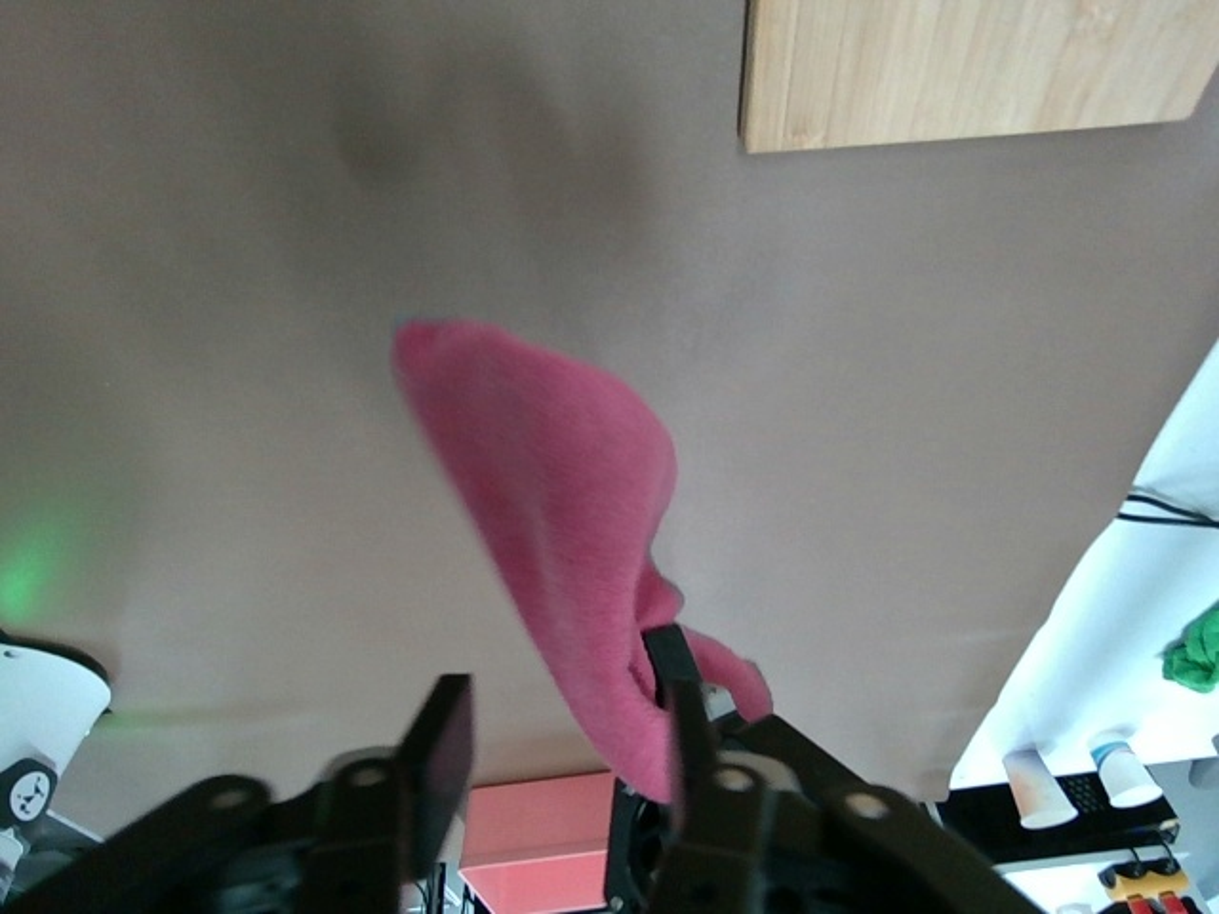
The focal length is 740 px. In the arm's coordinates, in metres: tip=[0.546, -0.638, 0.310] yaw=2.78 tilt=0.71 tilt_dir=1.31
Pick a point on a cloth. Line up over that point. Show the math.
Cloth: at (553, 503)
Going straight down, the gripper lands at: (557, 545)
Error right in the picture ≈ 0.000 m
Error up in the picture ≈ 0.009 m
Picture right, in the arm's axes = (cos(yaw), sin(yaw)) = (cos(2.78), sin(2.78)) = (-0.935, 0.354)
Picture up, in the arm's axes = (-sin(yaw), cos(yaw)) = (-0.354, -0.935)
Move = error right × picture right + error up × picture up = 0.000 × (-0.935, 0.354) + 0.009 × (-0.354, -0.935) = (-0.003, -0.008) m
New position = tip + move = (0.546, -0.638) + (-0.003, -0.008) = (0.543, -0.646) m
Length of the move = √((-0.003)² + (-0.008)²) = 0.009 m
Lined up already (within 0.02 m)? 0.009 < 0.02, so yes
